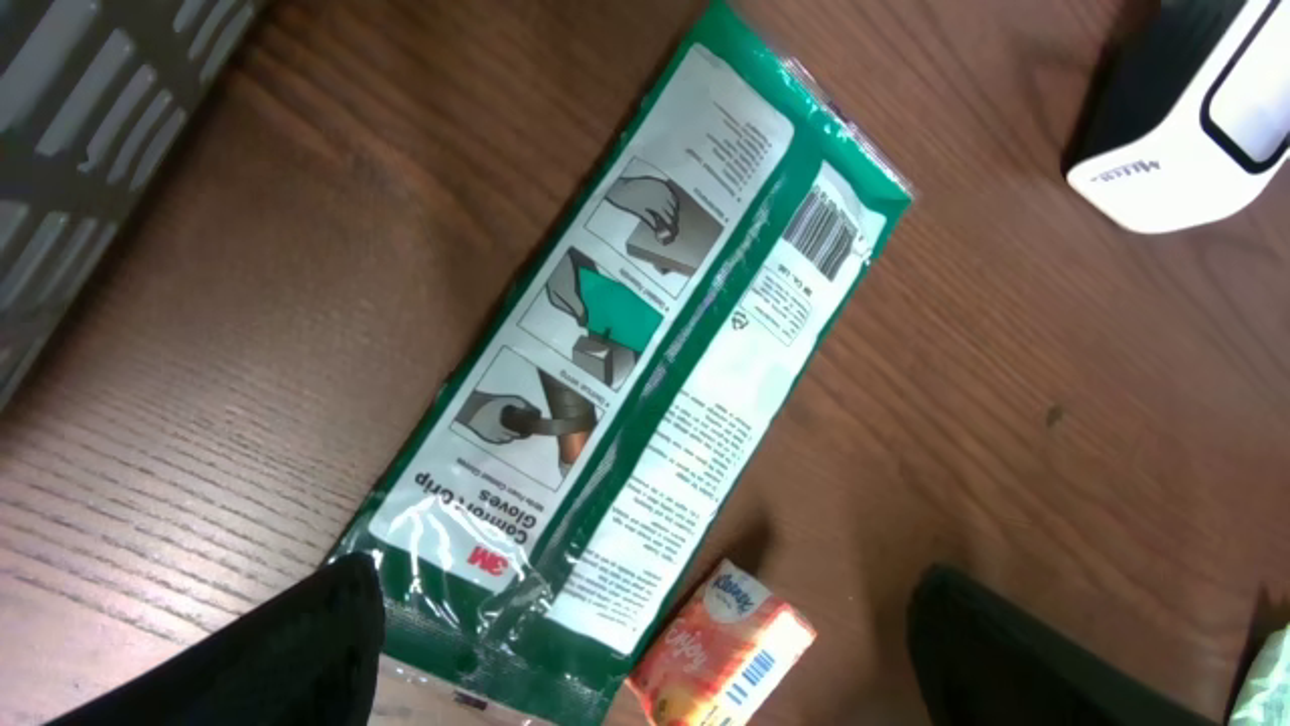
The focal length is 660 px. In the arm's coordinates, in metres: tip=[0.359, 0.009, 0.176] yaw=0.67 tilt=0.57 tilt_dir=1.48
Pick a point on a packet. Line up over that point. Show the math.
Packet: pixel (535, 515)
Where the gripper would land: (467, 426)
Gap right in the image ≈ 0.026 m
Gap up in the image ≈ -0.037 m
Image right, in the arm's axes = (cos(yaw), sin(yaw)) = (cos(0.67), sin(0.67)) = (0.784, 0.621)
Image up, in the arm's axes = (-sin(yaw), cos(yaw)) = (-0.621, 0.784)
Move = gap right × image right + gap up × image up = 0.026 × (0.784, 0.621) + (-0.037) × (-0.621, 0.784) = (0.043, -0.013) m
New position = tip + move = (0.359, 0.009) + (0.043, -0.013) = (0.402, -0.004) m
Length of the move = √(0.043² + (-0.013)²) = 0.045 m
Lined up before moving (within 0.02 m)? 0.045 ≥ 0.02, so no
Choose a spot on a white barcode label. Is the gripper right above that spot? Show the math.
White barcode label: pixel (821, 230)
Where the gripper would land: (467, 426)
Gap right in the image ≈ 0.160 m
Gap up in the image ≈ 0.086 m
Image right, in the arm's axes = (cos(yaw), sin(yaw)) = (cos(0.67), sin(0.67)) = (0.784, 0.621)
Image up, in the arm's axes = (-sin(yaw), cos(yaw)) = (-0.621, 0.784)
Move = gap right × image right + gap up × image up = 0.160 × (0.784, 0.621) + 0.086 × (-0.621, 0.784) = (0.072, 0.167) m
New position = tip + move = (0.359, 0.009) + (0.072, 0.167) = (0.431, 0.176) m
Length of the move = √(0.072² + 0.167²) = 0.182 m
Lined up (within 0.02 m)? 0.182 ≥ 0.02, so no
